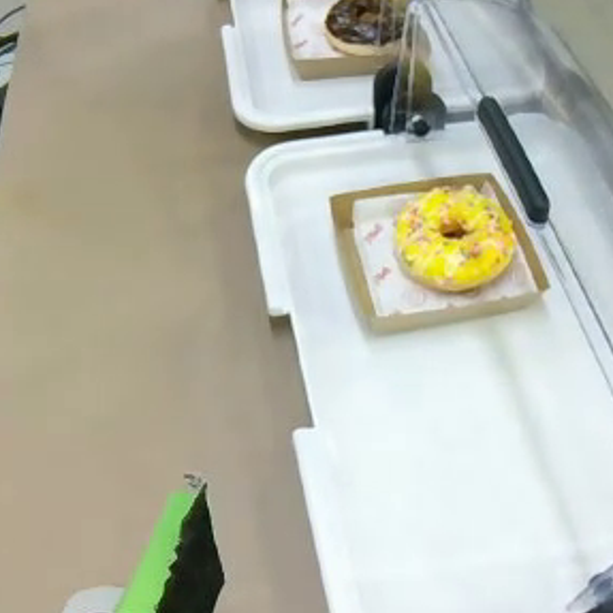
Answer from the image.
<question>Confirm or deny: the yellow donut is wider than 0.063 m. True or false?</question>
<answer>true</answer>
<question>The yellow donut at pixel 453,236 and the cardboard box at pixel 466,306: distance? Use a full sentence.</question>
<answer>The straight-line distance between the yellow donut at pixel 453,236 and the cardboard box at pixel 466,306 is 0.067 m.</answer>
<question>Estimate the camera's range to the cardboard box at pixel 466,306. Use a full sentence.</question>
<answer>The range from the camera to the cardboard box at pixel 466,306 is 0.572 m.</answer>
